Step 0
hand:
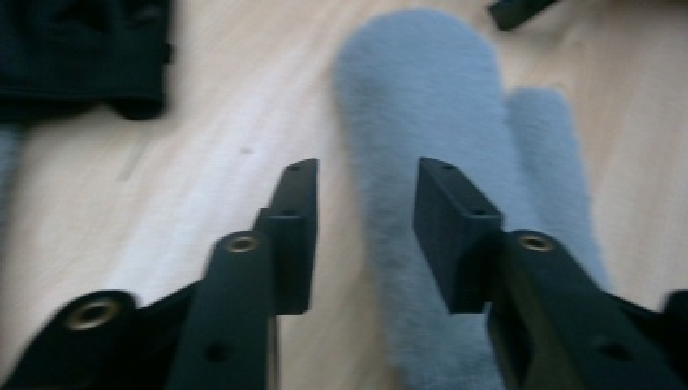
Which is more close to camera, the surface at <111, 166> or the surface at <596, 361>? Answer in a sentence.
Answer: Between the surface at <111, 166> and the surface at <596, 361>, the one closer to the camera is the surface at <596, 361>.
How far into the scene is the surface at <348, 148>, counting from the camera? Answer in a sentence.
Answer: The distance between the lens and the surface at <348, 148> is 17.3 cm.
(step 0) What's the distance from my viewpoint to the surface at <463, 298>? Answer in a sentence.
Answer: The surface at <463, 298> has a depth from the camera of 8.2 cm.
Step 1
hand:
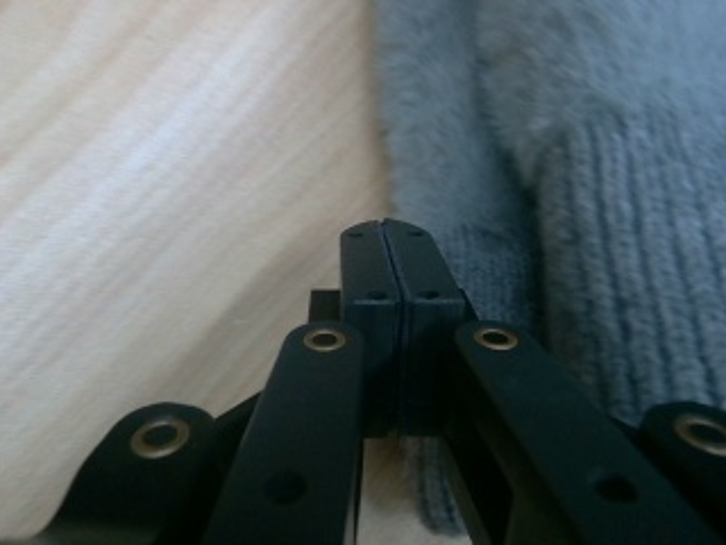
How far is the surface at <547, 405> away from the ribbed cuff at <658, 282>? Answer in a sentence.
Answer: Going straight from the surface at <547, 405> to the ribbed cuff at <658, 282> covers 4.9 cm.
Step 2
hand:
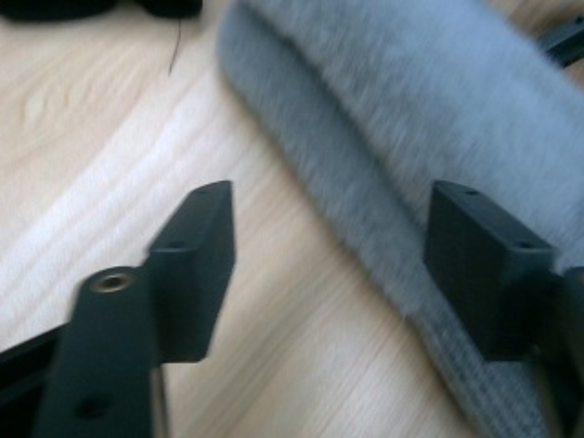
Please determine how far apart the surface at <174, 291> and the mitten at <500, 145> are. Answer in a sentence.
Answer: The 3D distance between the surface at <174, 291> and the mitten at <500, 145> comes to 12.2 cm.
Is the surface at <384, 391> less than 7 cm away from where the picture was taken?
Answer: no
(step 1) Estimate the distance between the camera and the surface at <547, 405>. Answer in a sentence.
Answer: The surface at <547, 405> has a depth from the camera of 6.2 cm.
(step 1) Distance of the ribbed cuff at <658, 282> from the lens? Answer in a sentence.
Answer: The camera depth at the ribbed cuff at <658, 282> is 9.4 cm.
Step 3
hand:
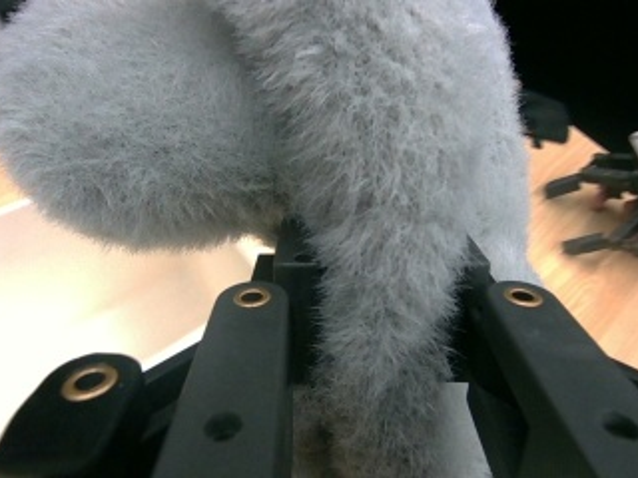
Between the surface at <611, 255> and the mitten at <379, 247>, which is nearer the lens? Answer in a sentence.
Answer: When the mitten at <379, 247> and the surface at <611, 255> are compared by distance to the camera, the closer is the mitten at <379, 247>.
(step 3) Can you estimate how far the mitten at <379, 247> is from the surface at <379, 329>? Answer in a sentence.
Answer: The surface at <379, 329> and the mitten at <379, 247> are 1.6 cm apart.
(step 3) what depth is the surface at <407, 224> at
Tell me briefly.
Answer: The surface at <407, 224> sits 8.2 cm from the camera.
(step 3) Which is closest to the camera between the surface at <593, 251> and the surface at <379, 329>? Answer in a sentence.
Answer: Checking the surface at <593, 251> against the surface at <379, 329>, the one with less depth is the surface at <379, 329>.
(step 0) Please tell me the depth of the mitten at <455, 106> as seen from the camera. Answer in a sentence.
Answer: The photo places the mitten at <455, 106> at a depth of 16.4 cm.
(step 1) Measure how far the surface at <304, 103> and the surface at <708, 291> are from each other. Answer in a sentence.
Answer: Measured point to point, the surface at <304, 103> and the surface at <708, 291> are 10.4 cm apart.
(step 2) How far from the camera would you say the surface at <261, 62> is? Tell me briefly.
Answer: The depth of the surface at <261, 62> is 17.6 cm.
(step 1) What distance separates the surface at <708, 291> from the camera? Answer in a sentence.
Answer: From the lens, the surface at <708, 291> is about 9.2 cm away.
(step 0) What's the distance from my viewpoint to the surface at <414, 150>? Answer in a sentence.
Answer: The camera sees the surface at <414, 150> at a depth of 14.9 cm.
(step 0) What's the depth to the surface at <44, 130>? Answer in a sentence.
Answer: Along the camera's viewing axis, the surface at <44, 130> is 16.5 cm out.
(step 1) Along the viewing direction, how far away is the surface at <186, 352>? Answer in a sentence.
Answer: The distance from the camera to the surface at <186, 352> is 11.1 cm.
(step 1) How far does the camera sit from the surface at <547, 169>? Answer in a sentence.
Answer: The distance from the camera to the surface at <547, 169> comes out to 11.8 cm.
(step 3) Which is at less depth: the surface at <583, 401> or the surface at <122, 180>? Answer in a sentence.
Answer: Between the surface at <583, 401> and the surface at <122, 180>, the one more in the foreground is the surface at <583, 401>.
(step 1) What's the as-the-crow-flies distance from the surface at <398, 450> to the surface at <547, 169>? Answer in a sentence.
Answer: The vector from the surface at <398, 450> to the surface at <547, 169> has a length of 7.4 cm.
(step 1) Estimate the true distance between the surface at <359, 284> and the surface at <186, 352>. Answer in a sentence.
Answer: As the crow flies, the surface at <359, 284> to the surface at <186, 352> is 5.0 cm.
